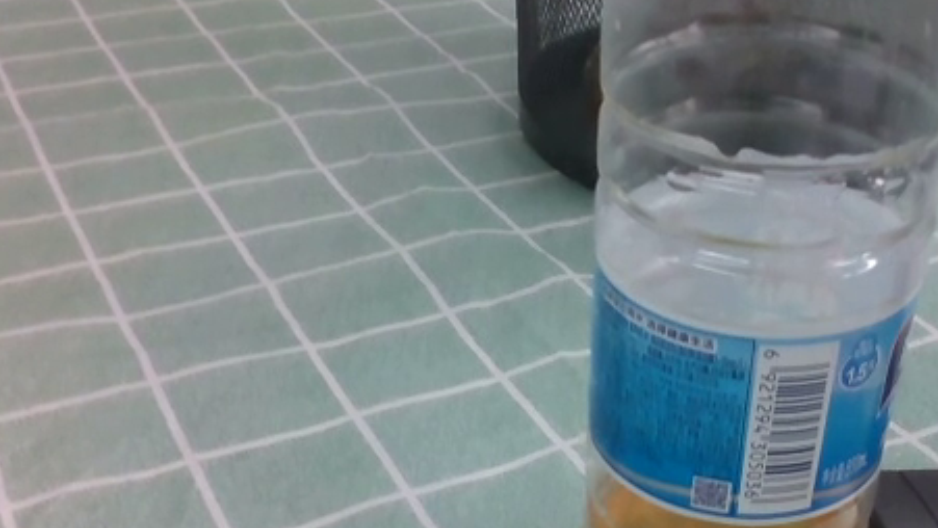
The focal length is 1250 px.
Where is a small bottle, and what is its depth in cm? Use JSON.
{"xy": [789, 25], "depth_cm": 19.8}
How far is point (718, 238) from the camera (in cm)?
21.3
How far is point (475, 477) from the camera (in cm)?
34.5
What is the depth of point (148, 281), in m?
0.421
